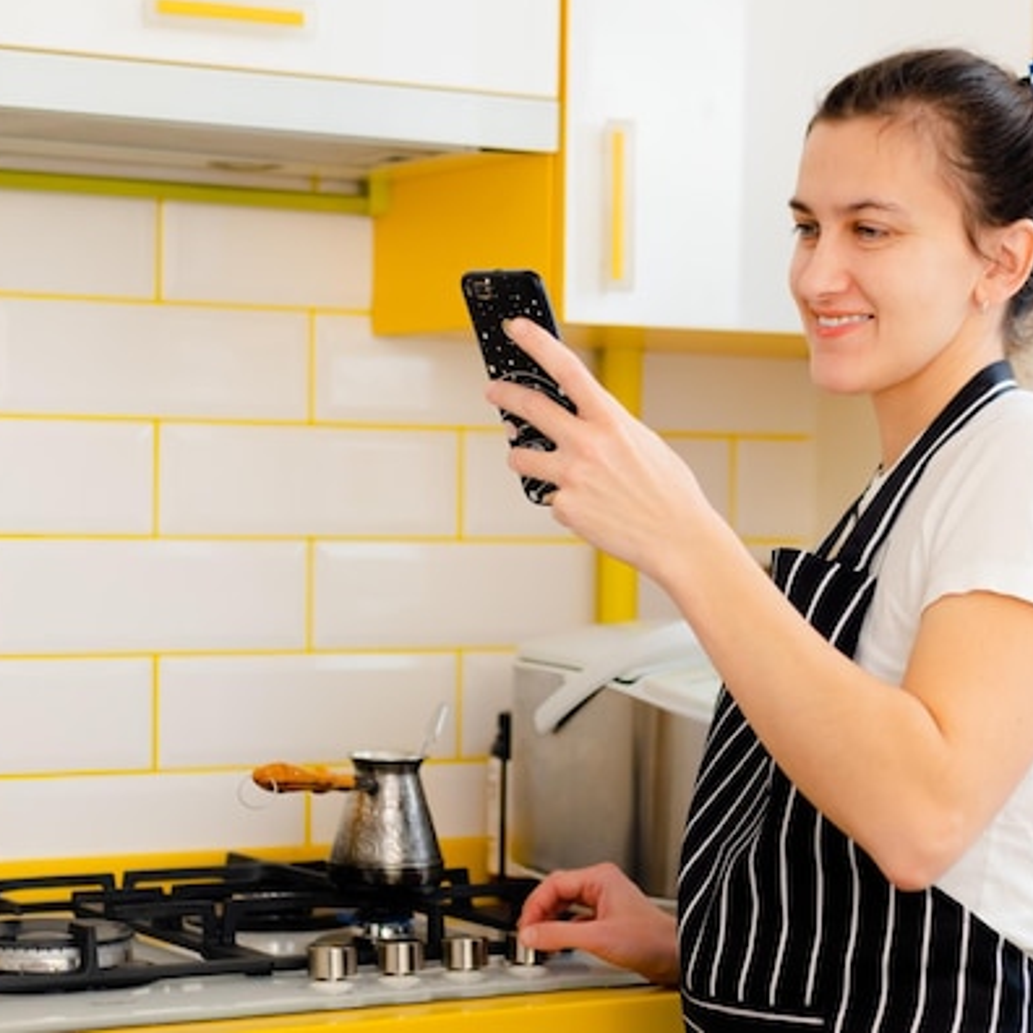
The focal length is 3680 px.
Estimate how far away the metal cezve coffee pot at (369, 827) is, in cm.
297.9
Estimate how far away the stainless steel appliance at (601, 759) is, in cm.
310.0
